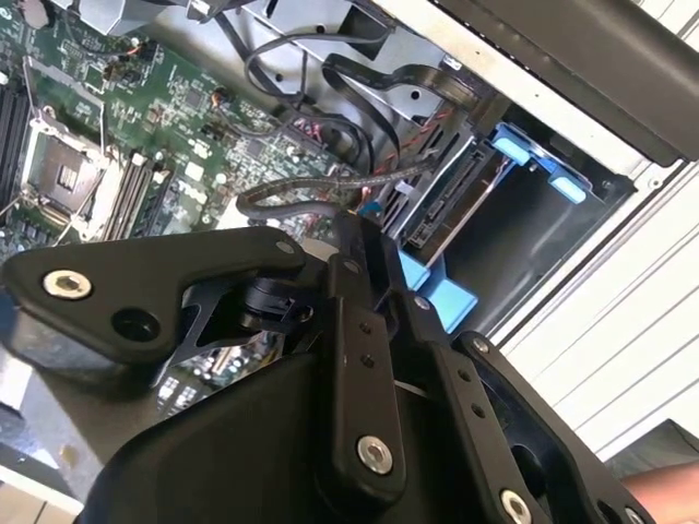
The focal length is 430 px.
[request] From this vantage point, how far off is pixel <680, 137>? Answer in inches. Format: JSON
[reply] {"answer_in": 6.4}
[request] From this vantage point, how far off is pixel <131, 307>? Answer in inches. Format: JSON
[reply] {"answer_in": 2.9}
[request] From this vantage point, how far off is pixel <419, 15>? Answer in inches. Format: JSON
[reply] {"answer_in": 6.2}
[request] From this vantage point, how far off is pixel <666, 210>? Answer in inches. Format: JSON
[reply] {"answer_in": 13.2}
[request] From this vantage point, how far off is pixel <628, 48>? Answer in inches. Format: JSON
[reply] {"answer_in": 6.1}
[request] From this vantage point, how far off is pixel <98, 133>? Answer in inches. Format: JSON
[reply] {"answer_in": 14.0}
